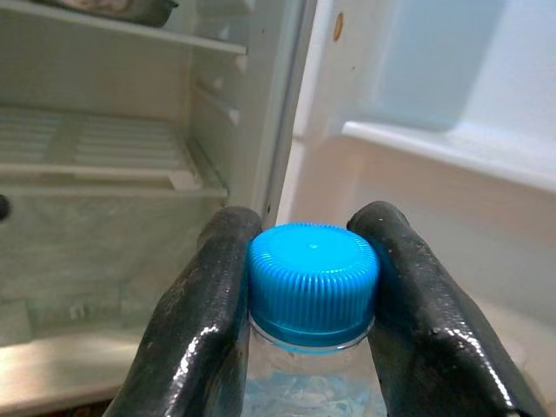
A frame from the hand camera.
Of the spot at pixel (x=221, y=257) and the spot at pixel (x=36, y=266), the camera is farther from the spot at pixel (x=36, y=266).
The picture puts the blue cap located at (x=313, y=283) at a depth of seven centimetres.
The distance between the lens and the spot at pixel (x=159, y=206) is forty-two centimetres.
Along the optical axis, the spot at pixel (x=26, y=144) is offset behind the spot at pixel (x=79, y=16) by six centimetres.
